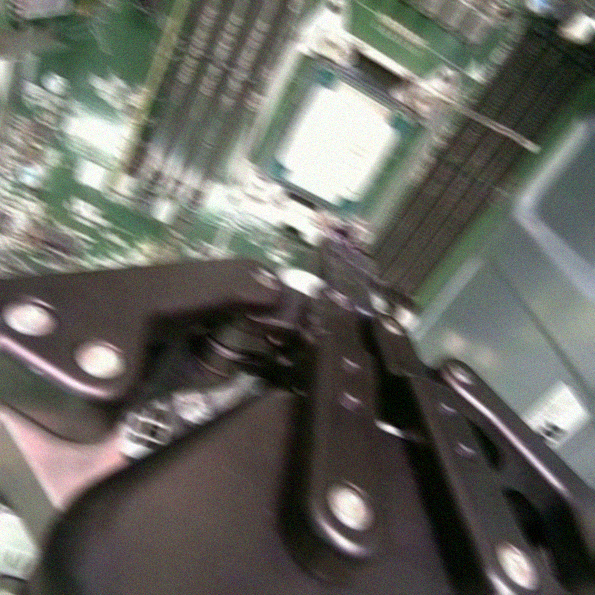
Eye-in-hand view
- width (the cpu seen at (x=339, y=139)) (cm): 4.2
